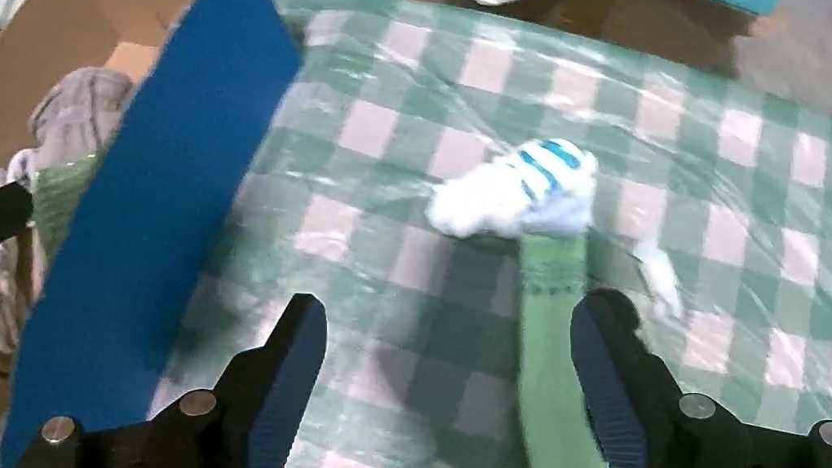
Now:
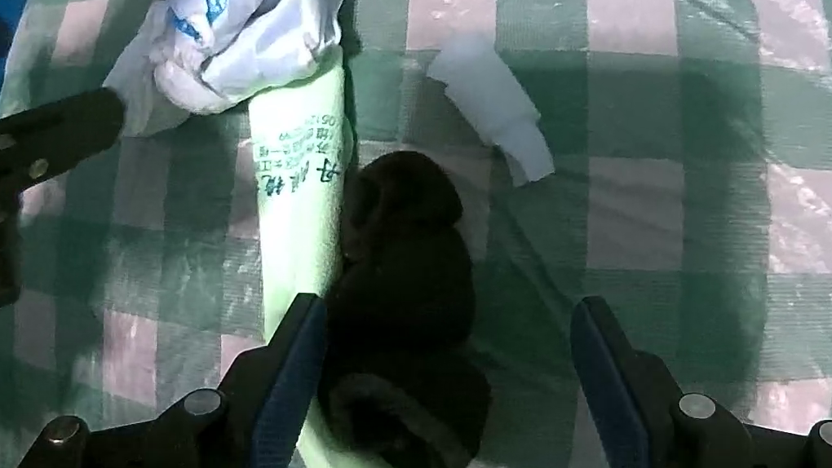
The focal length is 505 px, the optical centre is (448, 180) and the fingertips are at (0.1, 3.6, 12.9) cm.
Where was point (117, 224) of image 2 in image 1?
[398, 283]
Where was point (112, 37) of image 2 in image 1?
[401, 146]
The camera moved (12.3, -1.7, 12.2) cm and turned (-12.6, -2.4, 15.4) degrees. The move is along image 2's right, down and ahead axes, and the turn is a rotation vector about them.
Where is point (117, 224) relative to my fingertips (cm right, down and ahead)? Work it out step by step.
In image 1: (398, 283)
Lens distortion: too large to triangulate
Depth: about 16.9 cm
Right of the camera: about -13.2 cm
Down from the camera: about 1.8 cm
From the fingertips = (right, down, depth) - fingertips = (-13.2, 1.8, 16.9) - (0.1, 3.6, 12.9) = (-13.3, -1.8, 4.0) cm
If I closed now, would that point be between the fingertips? no
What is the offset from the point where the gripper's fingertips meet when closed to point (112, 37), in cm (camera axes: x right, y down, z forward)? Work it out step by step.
In image 1: (401, 146)
Lens distortion: too large to triangulate
Depth: about 18.4 cm
Right of the camera: about -15.1 cm
Down from the camera: about -6.5 cm
From the fingertips = (right, down, depth) - fingertips = (-15.1, -6.5, 18.4) - (0.1, 3.6, 12.9) = (-15.2, -10.1, 5.5) cm
If I closed now, would that point be between the fingertips? no
